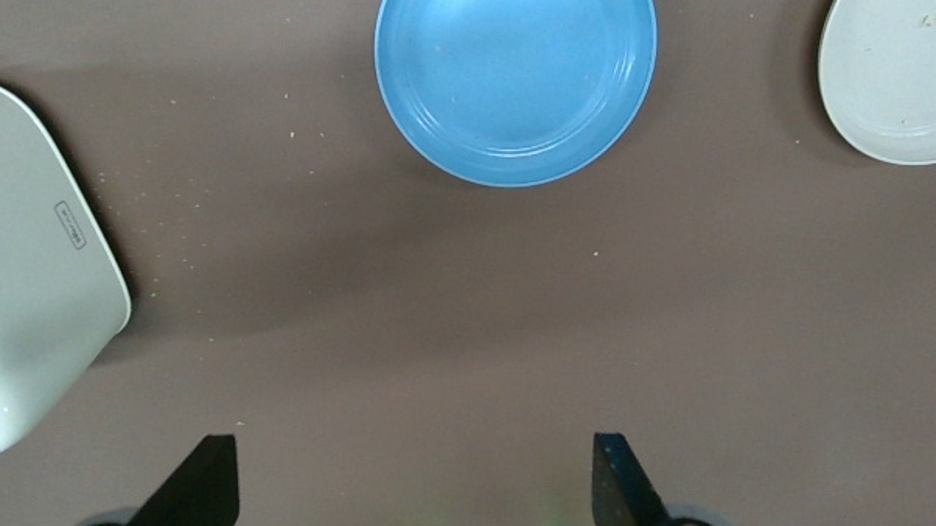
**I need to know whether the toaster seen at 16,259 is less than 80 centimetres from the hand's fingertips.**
yes

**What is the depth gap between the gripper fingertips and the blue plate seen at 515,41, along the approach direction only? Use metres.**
0.29 metres

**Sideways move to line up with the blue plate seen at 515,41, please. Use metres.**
0.05 metres to the right

